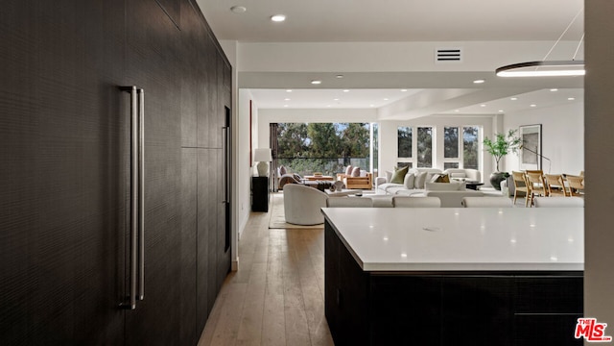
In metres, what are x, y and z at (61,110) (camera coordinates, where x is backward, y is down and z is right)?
(-1.01, -0.16, -0.61)

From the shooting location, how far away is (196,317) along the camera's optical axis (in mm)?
2562

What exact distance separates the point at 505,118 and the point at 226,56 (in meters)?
10.9

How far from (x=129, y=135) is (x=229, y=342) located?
71.6 inches

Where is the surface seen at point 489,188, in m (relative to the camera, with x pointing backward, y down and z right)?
(-11.64, 0.45, 5.24)

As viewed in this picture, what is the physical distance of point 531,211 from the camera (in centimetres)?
333

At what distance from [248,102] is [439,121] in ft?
22.7

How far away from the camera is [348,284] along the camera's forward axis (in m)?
2.13

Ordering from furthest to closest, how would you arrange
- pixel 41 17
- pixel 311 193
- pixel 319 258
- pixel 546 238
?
pixel 311 193 → pixel 319 258 → pixel 546 238 → pixel 41 17

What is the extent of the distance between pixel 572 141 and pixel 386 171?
4.80m

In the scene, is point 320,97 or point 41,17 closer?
point 41,17

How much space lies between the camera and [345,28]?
156 inches

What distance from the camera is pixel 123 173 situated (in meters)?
1.38

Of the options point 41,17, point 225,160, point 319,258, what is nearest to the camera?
point 41,17

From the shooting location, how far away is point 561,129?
10.2 meters

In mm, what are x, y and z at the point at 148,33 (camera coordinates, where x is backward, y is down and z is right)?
(-1640, -564, -641)

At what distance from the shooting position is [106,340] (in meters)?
1.28

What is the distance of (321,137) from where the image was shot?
46.0ft

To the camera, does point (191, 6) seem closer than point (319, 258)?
Yes

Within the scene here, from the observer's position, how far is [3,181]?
813 millimetres

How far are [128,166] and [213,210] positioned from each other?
1.81 meters

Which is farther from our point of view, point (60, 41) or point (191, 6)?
point (191, 6)

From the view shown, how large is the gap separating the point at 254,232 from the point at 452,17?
14.0 ft
